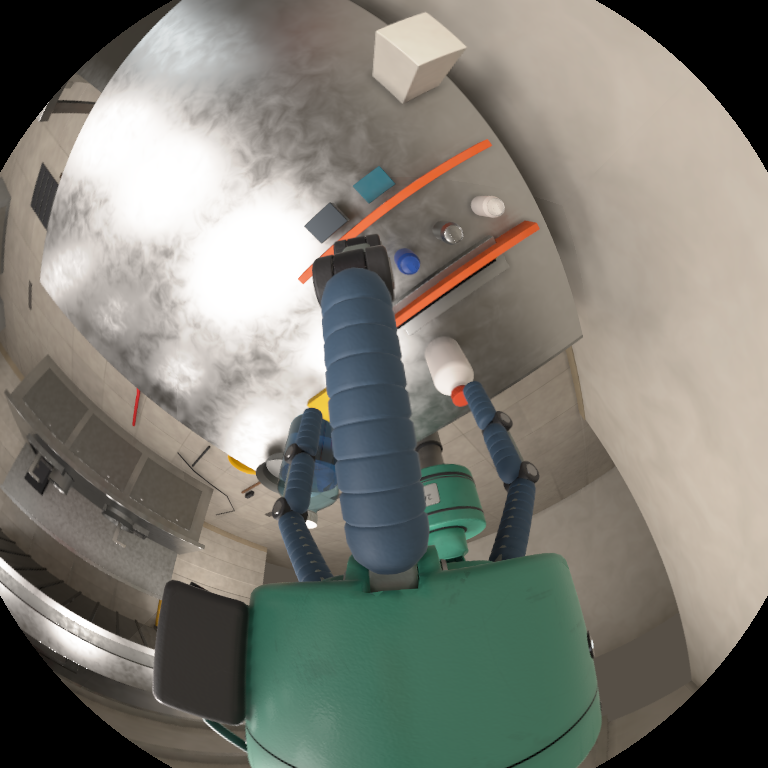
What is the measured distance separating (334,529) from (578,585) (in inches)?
174.21

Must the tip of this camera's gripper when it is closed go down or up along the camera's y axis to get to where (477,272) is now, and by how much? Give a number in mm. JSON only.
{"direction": "up", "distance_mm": 266}

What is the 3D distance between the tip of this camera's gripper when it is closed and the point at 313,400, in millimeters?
711

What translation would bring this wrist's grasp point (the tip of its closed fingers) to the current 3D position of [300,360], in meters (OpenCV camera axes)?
(-0.255, -0.057, 0.602)

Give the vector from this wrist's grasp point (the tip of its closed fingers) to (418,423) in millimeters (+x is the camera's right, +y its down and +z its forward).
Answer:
(130, 163, 806)

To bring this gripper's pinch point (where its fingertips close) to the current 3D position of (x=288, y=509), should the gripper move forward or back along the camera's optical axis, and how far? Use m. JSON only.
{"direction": "back", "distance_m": 0.043}

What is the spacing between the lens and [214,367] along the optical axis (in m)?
0.765

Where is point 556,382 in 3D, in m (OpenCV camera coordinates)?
(1.569, -0.014, 2.052)

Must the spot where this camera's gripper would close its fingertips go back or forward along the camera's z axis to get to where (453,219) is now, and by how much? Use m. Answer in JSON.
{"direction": "forward", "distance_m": 0.373}

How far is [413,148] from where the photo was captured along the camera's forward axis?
0.434 meters

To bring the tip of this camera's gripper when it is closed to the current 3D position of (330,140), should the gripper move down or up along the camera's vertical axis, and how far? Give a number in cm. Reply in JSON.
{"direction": "up", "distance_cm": 53.8}

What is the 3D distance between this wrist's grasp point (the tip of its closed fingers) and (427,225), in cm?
54.4

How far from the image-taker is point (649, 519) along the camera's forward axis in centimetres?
115.2

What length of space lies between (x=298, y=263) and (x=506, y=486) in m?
0.656

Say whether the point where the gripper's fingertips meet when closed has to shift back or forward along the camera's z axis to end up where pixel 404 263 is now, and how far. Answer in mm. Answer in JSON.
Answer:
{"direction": "forward", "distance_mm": 354}

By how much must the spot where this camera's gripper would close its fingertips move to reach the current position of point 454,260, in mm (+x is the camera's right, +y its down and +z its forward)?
(177, -297, 425)

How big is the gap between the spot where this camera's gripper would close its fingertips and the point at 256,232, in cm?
60.0

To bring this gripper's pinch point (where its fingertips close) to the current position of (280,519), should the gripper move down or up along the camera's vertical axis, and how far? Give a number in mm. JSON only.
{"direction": "down", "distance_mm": 91}

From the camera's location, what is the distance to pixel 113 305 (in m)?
0.556

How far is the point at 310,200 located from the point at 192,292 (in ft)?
1.417
